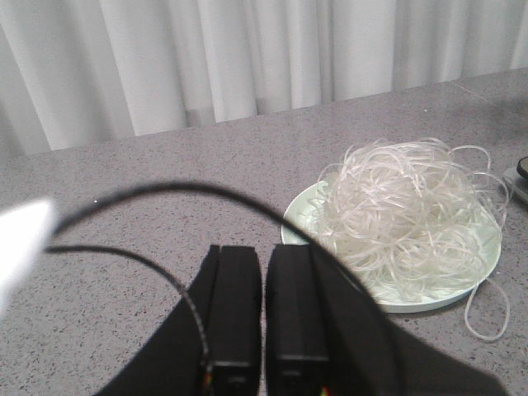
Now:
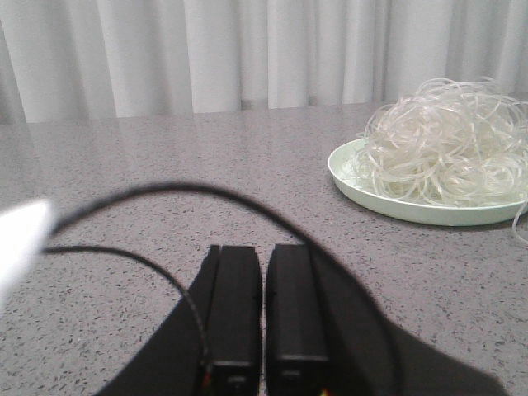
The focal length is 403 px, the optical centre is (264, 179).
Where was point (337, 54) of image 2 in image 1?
[281, 55]
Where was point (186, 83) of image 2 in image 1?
[122, 99]
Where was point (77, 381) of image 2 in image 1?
out of view
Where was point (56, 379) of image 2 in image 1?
out of view
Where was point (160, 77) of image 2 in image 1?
[92, 96]
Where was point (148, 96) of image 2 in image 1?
[82, 119]
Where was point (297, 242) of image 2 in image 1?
hidden
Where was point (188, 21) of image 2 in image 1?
[114, 40]
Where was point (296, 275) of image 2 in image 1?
on the gripper
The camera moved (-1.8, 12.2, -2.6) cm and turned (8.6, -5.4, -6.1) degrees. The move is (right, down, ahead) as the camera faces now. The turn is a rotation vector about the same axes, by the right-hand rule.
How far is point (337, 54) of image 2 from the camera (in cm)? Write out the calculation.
Match in image 1: (281, 55)
Lens distortion: small
With the camera's turn undone = (281, 55) rotated by (-8.6, 5.4, 6.1) degrees = (328, 122)
Parallax in y = 122 - 54 = 68 px
Pixels from centre = 122 - 179 = -57 px
Depth = (focal length * move down - pixels from centre * move ahead) / parallax = (403 * 12.2 - (-57) * (-2.6)) / 68 = (4916.6 - 148.2) / 68 = 4768.4 / 68 = 70.1 cm
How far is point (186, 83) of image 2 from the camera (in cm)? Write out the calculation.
Match in image 1: (122, 99)
Lens distortion: small
With the camera's turn undone = (122, 99) rotated by (-8.6, 5.4, 6.1) degrees = (171, 150)
Parallax in y = 150 - 83 = 67 px
Pixels from centre = 150 - 179 = -29 px
Depth = (focal length * move down - pixels from centre * move ahead) / parallax = (403 * 12.2 - (-29) * (-2.6)) / 67 = (4916.6 - 75.4) / 67 = 4841.2 / 67 = 72.3 cm
